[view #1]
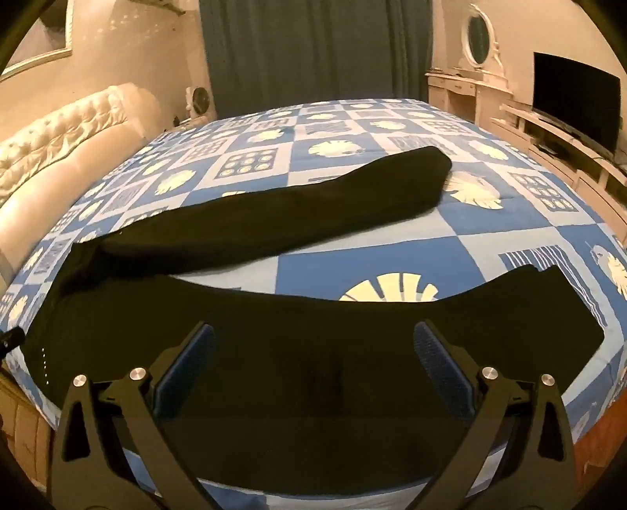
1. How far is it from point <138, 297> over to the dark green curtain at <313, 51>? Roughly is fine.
The estimated distance from the dark green curtain at <313, 51> to point <138, 297> is 2964 millimetres.
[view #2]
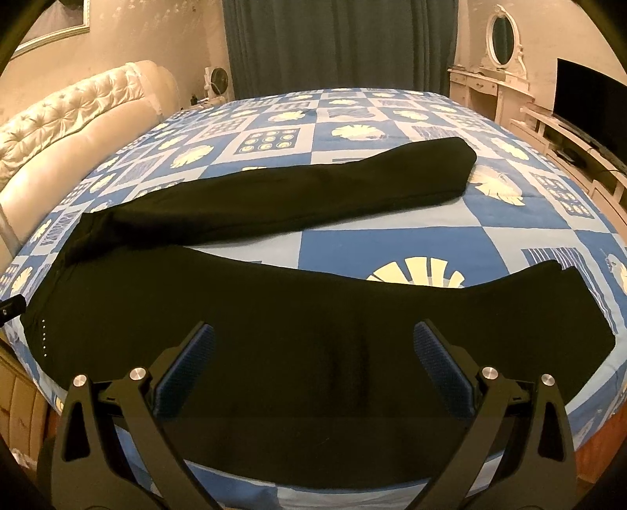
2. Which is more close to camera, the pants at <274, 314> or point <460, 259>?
In this photo, of the pants at <274, 314> and point <460, 259>, the one closer to the camera is the pants at <274, 314>.
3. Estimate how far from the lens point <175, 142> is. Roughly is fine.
Seen from the camera, point <175, 142> lies at a depth of 734 millimetres.
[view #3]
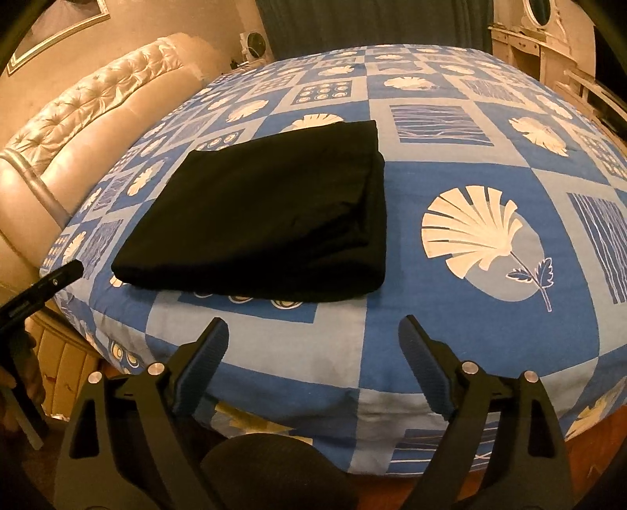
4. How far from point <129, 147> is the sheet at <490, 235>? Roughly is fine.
The actual distance between the sheet at <490, 235> and point <129, 147> is close to 1368 millimetres.
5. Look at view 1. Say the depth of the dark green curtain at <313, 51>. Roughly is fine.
Seen from the camera, the dark green curtain at <313, 51> lies at a depth of 2042 millimetres.
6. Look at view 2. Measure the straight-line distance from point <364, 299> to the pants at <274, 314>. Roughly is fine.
The segment joining point <364, 299> and the pants at <274, 314> has a length of 73 millimetres.
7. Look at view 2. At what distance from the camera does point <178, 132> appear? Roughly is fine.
Relative to the camera, point <178, 132> sits at a depth of 904 millimetres.
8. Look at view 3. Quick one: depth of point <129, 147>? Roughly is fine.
The depth of point <129, 147> is 852 millimetres.
